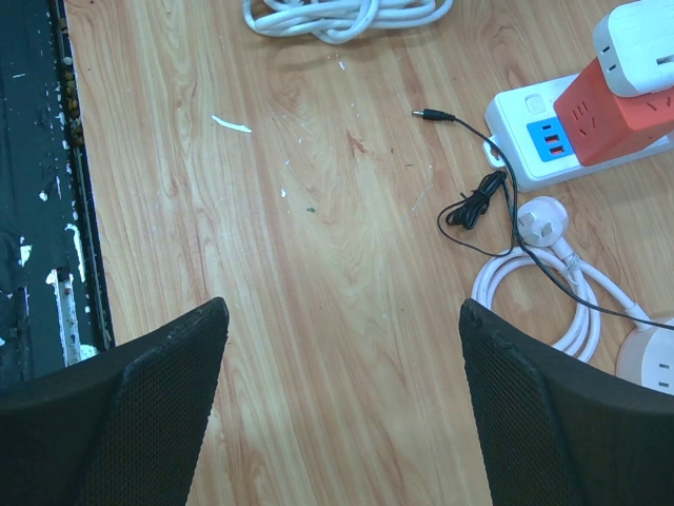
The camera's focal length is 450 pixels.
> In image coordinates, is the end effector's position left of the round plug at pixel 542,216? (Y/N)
Y
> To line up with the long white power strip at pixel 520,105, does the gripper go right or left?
Right
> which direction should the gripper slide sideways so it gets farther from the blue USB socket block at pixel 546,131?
Left
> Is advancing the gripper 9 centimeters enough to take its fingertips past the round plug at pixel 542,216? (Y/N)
N
